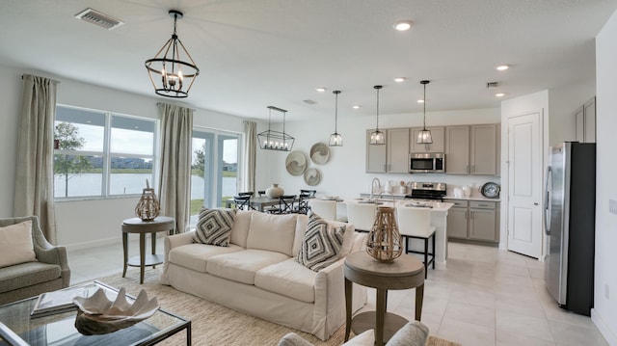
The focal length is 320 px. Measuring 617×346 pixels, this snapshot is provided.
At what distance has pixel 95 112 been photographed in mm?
5402

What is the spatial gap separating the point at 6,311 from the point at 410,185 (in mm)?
6577

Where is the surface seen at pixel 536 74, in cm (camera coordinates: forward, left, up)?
(421, -303, 131)

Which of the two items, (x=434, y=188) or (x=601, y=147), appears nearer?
(x=601, y=147)

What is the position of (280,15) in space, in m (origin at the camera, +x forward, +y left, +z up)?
(2.73, 0.25, 1.36)

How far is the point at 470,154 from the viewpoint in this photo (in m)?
6.28

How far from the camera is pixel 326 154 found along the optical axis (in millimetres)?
8195

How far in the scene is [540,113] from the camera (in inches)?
199

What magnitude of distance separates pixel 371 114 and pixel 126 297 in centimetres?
617

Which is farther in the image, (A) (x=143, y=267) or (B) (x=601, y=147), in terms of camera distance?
(A) (x=143, y=267)

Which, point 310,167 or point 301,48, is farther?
point 310,167

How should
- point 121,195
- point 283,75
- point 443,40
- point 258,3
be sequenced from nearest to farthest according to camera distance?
point 258,3 → point 443,40 → point 283,75 → point 121,195

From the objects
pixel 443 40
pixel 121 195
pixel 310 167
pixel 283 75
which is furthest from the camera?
pixel 310 167

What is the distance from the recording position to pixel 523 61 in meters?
3.72

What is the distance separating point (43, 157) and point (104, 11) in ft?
10.1

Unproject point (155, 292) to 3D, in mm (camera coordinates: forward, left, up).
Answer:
(3406, 1644, -1286)

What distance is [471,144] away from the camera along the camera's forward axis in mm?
6266

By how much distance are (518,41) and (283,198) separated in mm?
4198

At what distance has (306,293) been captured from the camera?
100 inches

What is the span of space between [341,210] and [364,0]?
3690mm

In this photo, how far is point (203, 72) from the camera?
14.5 feet

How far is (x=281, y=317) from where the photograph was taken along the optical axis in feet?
8.89

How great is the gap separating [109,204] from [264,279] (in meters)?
4.14
